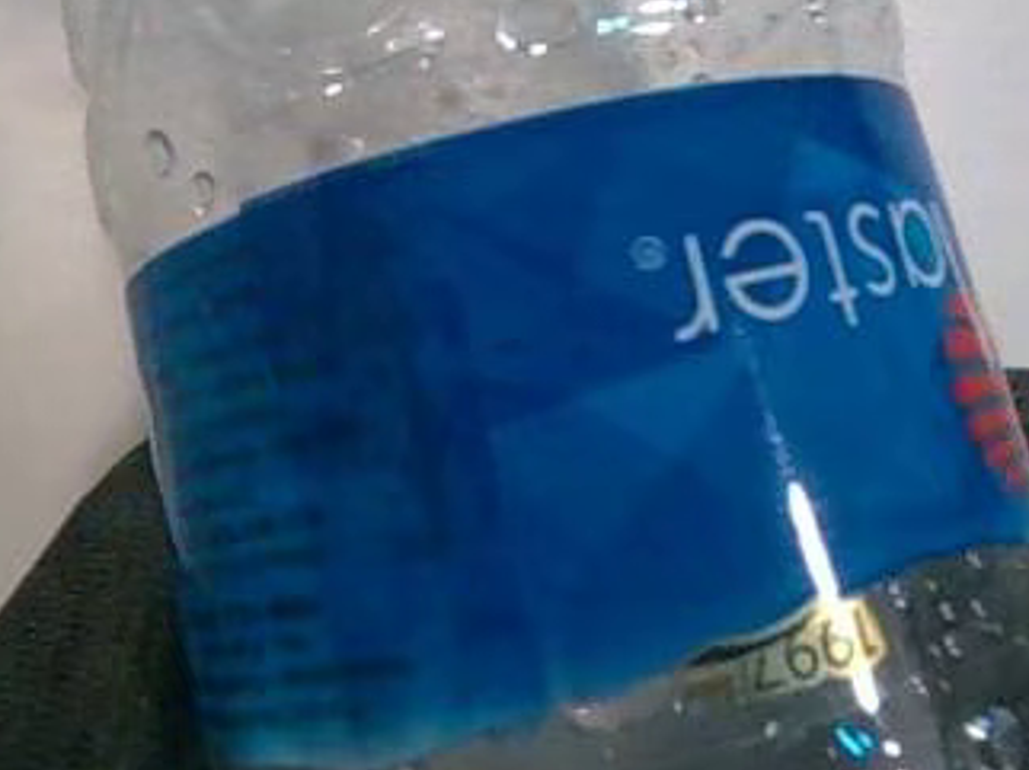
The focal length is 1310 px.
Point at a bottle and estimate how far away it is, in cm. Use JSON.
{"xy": [643, 688], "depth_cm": 6.2}
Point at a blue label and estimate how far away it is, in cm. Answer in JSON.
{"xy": [544, 410], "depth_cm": 6.2}
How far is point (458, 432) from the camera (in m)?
0.063
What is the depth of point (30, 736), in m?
0.064
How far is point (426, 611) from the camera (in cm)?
6.3
